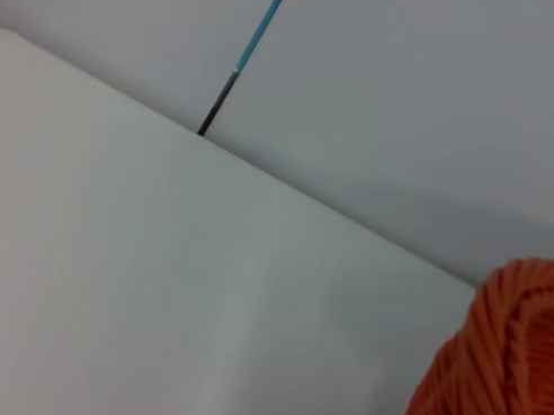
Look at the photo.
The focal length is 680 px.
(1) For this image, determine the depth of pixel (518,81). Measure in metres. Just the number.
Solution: 0.395
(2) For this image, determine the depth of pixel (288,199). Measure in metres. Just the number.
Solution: 0.461
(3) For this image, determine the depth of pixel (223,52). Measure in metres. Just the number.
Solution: 0.416
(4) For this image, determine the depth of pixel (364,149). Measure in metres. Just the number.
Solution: 0.449
